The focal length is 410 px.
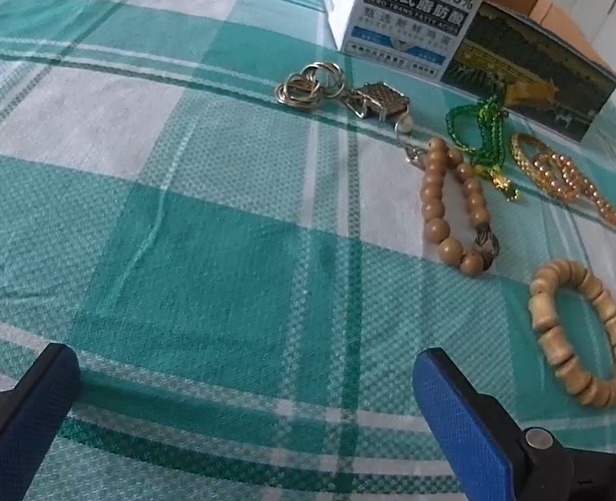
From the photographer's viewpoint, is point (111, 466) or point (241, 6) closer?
point (111, 466)

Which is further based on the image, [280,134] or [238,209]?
[280,134]

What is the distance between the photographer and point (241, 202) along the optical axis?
0.163 m

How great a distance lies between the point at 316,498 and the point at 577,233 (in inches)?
9.66

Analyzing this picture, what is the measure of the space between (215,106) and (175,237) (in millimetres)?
85

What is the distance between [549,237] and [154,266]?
226 mm

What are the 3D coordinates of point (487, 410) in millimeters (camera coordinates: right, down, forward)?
(43, 37, 85)

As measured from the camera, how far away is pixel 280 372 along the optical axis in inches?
5.03

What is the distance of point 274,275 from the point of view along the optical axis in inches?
5.84

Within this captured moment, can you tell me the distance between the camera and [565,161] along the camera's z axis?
0.902 feet

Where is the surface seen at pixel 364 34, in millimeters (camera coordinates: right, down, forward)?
(45, -153, 264)

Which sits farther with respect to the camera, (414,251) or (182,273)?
(414,251)

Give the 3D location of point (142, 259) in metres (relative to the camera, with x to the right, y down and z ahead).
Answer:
(-0.057, 0.003, 0.134)

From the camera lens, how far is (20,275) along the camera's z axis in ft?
0.371

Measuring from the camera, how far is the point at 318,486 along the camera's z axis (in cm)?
11.0

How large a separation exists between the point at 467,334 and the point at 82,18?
11.60 inches

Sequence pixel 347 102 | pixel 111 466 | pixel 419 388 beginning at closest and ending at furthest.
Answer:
1. pixel 111 466
2. pixel 419 388
3. pixel 347 102

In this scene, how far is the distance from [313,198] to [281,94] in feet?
0.246

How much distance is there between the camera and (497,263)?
193mm

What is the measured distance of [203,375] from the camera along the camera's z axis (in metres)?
0.118

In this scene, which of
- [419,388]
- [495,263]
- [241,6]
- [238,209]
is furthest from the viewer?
[241,6]

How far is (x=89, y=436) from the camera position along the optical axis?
0.096 meters

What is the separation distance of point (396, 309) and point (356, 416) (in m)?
0.047
